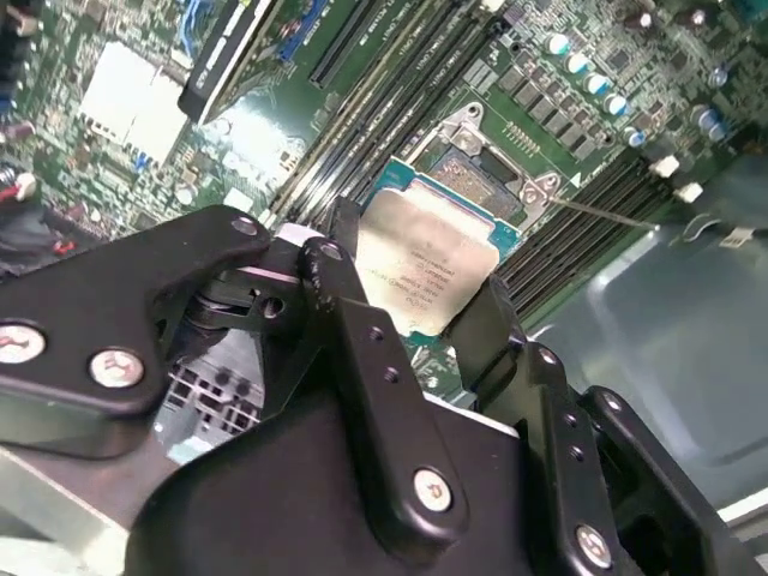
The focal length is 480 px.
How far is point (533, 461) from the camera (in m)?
0.084
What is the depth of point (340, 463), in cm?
6.7
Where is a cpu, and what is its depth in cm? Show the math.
Location: (420, 270)
Endpoints: (359, 222), (477, 291)
Size in the image = √((477 - 359)² + (291 - 222)²) = 137 px
Real size ≈ 4.2 cm
Distance from the camera = focal length · real size / size in the image = 480 · 4.2 / 137 = 14.7 cm
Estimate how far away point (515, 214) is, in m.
0.259
